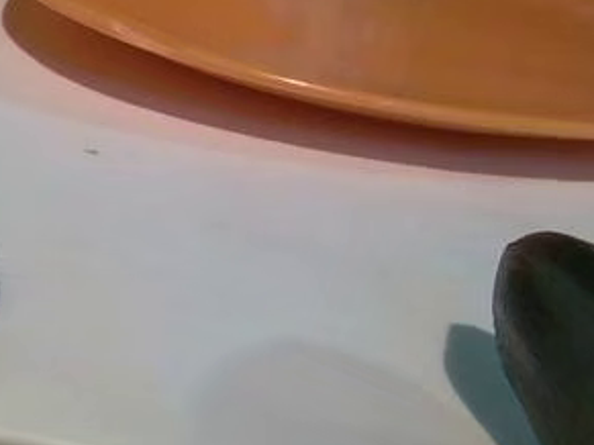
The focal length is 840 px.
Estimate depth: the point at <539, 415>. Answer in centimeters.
I'd estimate 9.6 centimeters.

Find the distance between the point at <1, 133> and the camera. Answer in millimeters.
159 millimeters, roughly.

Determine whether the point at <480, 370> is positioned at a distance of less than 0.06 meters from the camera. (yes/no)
no

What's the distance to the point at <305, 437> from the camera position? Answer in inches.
4.0 inches from the camera.

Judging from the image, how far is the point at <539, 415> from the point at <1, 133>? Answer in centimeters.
Looks like 11.2 centimeters.

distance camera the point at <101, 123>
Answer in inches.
It's 6.7 inches away.

